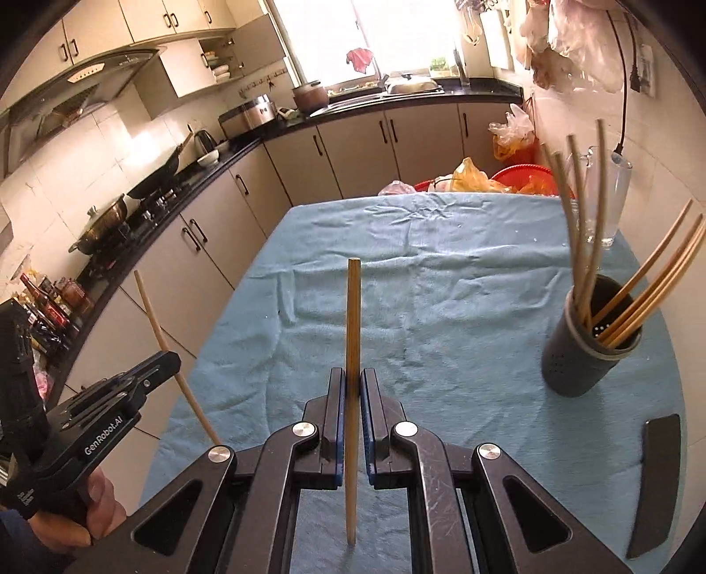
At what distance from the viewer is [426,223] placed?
16.84 inches

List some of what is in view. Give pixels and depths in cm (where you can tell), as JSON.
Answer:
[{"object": "blue cloth", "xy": [441, 283], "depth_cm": 33.8}, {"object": "dark grey holder", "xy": [589, 342]}]

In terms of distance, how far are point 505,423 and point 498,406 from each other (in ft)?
0.06

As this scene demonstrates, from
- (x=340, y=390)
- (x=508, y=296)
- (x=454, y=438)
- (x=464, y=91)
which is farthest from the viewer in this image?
(x=464, y=91)

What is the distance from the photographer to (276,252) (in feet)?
1.61

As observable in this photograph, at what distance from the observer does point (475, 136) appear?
1044mm

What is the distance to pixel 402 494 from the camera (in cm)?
19.6

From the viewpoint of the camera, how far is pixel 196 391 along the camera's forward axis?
1.075ft

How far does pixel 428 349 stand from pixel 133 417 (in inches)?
10.82

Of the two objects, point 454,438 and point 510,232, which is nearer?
point 454,438

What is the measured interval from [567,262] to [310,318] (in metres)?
0.38

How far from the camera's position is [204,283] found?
105.5 centimetres

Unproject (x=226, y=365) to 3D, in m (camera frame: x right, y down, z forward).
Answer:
(-0.170, 0.084, 0.347)

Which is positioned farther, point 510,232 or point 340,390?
point 510,232

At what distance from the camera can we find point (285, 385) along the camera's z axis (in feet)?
0.99

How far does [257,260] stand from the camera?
49.0 centimetres

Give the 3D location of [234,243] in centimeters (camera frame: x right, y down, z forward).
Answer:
(-55.7, -30.3, 122.5)

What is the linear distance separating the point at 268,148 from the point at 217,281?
0.86 metres
